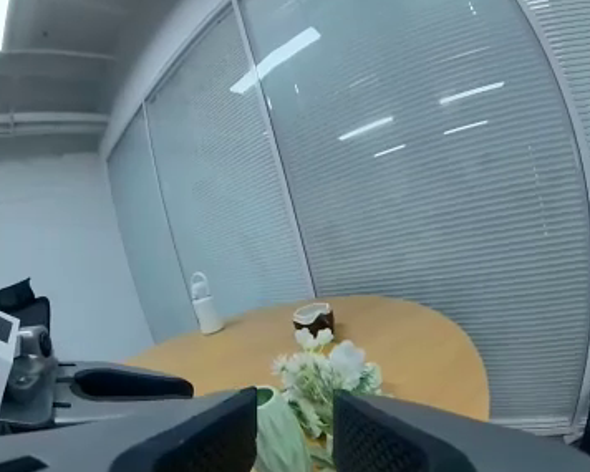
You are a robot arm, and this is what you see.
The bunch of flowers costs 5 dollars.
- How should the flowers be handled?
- Gently, holding the stems
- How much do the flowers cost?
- The flowers cost 5 dollars.
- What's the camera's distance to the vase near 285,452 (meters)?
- Its depth is about 0.171 m.
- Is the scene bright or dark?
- Bright
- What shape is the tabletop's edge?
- Curved
